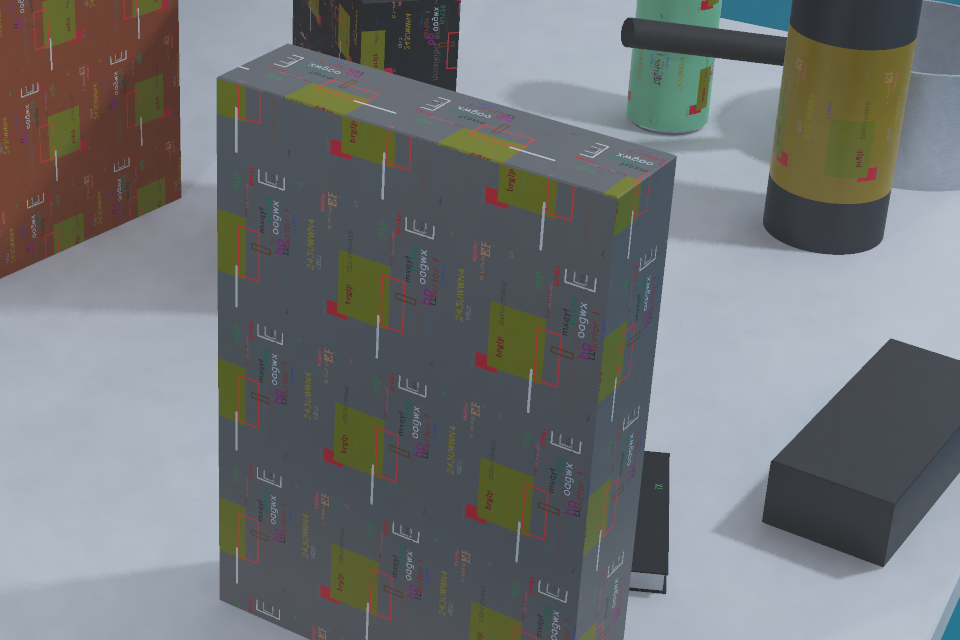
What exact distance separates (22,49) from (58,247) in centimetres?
15.1

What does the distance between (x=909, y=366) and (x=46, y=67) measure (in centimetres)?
58.0

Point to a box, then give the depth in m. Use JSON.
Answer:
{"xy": [429, 357], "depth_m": 0.931}

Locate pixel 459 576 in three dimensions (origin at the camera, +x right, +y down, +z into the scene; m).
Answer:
(-0.010, 0.121, 0.974)

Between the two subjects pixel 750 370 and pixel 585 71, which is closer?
pixel 750 370

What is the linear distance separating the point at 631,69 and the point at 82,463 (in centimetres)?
64.1

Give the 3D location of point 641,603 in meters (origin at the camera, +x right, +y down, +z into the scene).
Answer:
(0.085, 0.150, 1.091)

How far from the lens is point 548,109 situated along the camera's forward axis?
5.492 feet

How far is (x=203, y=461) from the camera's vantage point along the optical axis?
118.8cm

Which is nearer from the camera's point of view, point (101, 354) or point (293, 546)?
point (293, 546)

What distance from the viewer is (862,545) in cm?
113.3

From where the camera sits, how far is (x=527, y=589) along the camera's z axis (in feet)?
3.131

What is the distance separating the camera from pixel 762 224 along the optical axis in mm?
1507

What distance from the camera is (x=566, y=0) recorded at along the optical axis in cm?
190.3

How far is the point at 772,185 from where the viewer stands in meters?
1.481

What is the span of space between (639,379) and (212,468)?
34.7 centimetres

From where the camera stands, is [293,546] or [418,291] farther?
[293,546]

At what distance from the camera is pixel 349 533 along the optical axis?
1.002 metres
